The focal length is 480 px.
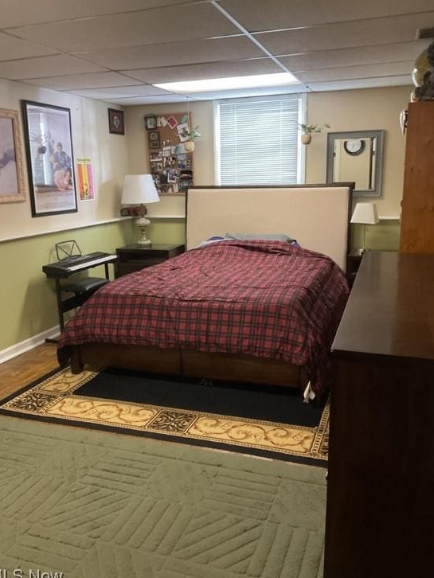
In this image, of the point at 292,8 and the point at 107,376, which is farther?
the point at 107,376

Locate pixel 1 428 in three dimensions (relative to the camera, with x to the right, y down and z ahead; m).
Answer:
(-1.24, 0.80, 2.77)

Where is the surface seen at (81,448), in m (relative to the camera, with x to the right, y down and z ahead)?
(-0.72, 0.85, 2.55)

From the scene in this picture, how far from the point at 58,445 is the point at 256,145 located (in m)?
3.75

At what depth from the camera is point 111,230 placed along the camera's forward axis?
209 inches

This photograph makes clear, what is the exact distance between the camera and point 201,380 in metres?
3.30

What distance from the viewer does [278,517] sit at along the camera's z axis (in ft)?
6.62

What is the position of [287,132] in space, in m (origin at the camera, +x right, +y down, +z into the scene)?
(0.73, -1.64, 5.05)

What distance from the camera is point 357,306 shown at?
1.53m

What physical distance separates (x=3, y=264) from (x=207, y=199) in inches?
89.8

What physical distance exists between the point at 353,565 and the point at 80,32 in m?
2.68

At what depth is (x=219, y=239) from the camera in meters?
4.94

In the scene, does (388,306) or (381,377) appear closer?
(381,377)

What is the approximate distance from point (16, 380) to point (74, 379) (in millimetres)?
437

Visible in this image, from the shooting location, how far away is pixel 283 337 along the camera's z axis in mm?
2888

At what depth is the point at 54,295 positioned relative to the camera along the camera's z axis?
4.41 meters

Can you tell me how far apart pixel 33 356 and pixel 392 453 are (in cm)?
336

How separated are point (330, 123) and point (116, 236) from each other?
8.45 feet

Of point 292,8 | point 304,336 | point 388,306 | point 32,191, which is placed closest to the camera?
point 388,306

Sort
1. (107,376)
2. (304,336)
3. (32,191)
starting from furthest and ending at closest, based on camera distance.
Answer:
(32,191)
(107,376)
(304,336)

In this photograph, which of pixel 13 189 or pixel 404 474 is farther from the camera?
pixel 13 189

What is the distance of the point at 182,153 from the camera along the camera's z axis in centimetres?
538

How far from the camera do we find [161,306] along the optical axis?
320 cm
